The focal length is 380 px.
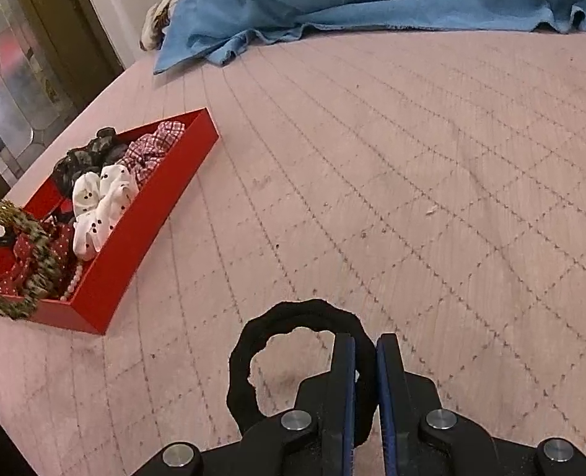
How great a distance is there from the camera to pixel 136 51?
1207 millimetres

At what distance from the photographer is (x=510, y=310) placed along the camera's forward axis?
154mm

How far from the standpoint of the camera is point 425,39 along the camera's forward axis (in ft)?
1.355

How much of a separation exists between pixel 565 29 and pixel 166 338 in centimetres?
54.0

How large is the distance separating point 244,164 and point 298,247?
0.124 meters

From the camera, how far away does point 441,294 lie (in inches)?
6.87

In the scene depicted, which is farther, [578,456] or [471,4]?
[471,4]

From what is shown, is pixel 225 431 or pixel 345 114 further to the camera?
pixel 345 114

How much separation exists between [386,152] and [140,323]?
210 mm

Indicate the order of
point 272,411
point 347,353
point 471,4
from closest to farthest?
point 347,353
point 272,411
point 471,4

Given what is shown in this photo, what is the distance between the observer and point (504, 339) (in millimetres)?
145

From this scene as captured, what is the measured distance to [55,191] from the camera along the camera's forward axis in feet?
1.384

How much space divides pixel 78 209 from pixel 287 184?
0.196m

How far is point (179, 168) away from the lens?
32.6 cm

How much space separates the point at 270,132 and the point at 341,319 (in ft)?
0.857

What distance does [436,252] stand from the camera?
0.193m

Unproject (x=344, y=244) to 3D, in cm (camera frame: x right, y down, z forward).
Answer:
(3.0, 0.4, 22.1)

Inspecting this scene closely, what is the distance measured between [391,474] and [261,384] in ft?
0.379

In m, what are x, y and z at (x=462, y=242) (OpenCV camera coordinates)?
(0.091, 0.002, 0.192)

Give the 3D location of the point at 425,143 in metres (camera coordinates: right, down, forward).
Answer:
(0.097, -0.071, 0.265)

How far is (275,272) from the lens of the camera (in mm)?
224

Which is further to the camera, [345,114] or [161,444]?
[345,114]

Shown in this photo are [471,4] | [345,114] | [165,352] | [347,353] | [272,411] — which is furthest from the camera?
[471,4]
